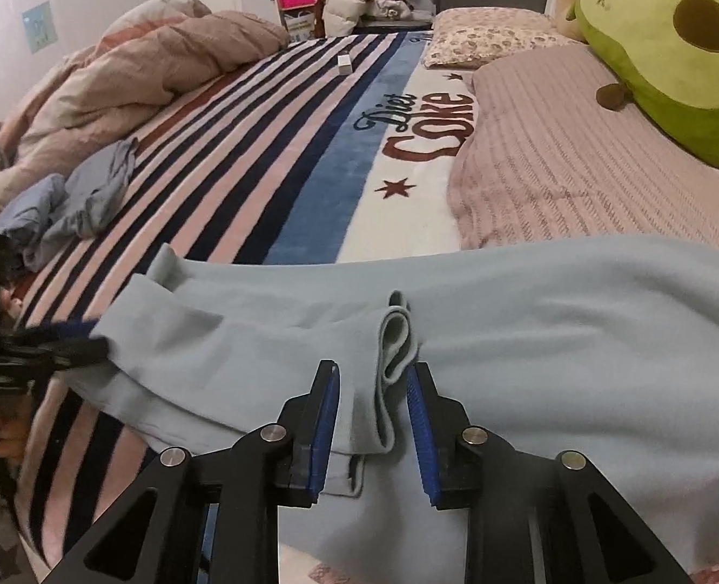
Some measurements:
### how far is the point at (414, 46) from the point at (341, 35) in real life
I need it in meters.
0.995 meters.

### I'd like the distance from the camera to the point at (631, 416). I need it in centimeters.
8.5 centimeters.

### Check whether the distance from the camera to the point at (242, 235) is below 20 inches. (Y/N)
Y.

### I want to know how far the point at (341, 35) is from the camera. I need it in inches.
54.0 inches.

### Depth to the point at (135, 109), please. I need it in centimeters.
58.8 centimeters.

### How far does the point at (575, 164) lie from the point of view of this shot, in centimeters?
19.7 centimeters.

